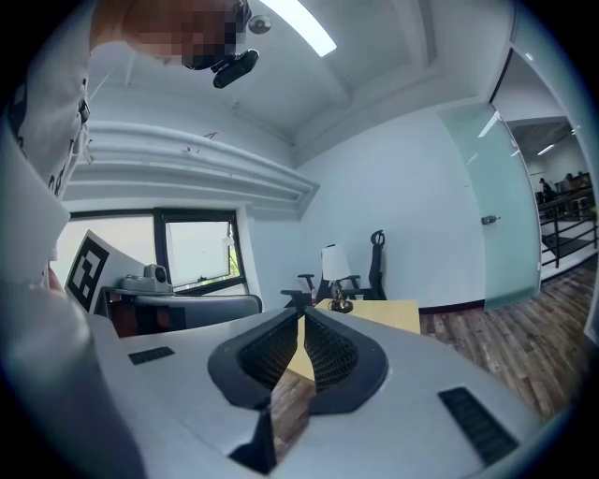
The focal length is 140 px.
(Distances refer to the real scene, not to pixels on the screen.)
### Measure the point at (341, 231) to the point at (394, 318), straight line. No need to be exact. Say it as you would aloud.
One hundred forty-six centimetres

### Which is further into the scene, the point at (299, 131) or the point at (371, 146)?
The point at (299, 131)

### Could you work out the distance between the point at (299, 131) and the point at (189, 231)? No need to be exact. Say it as you would aloud.
Two hundred forty-nine centimetres

### Would the point at (411, 265) be farther from the viewpoint than the point at (394, 318)?
Yes

### Depth estimate for the point at (189, 231), please. No need to be exact. Say it as you would aloud.
One hundred forty-one centimetres

### Now determine: the point at (341, 231) or the point at (430, 223), which is farther from the camera?
The point at (341, 231)

